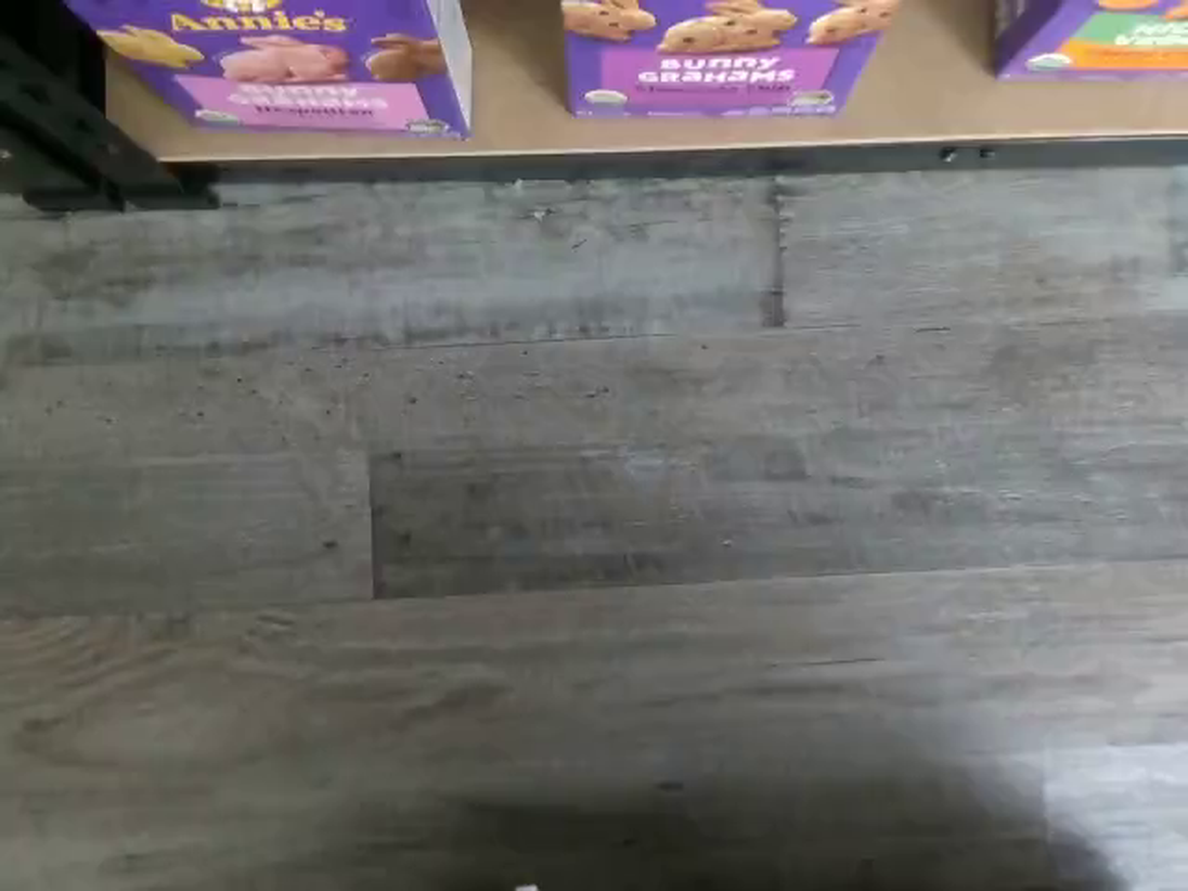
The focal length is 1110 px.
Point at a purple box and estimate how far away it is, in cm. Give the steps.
Pixel: (645, 56)
Opposite edges: (568, 58), (867, 58)
Apparent size = 867 - 568 = 299 px
True size ≈ 13.4 cm
Distance = focal length * true size / apparent size = 1110 * 13.4 / 299 = 49.7 cm
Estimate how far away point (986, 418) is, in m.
0.64
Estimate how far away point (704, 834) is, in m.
0.62
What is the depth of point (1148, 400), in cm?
63.8
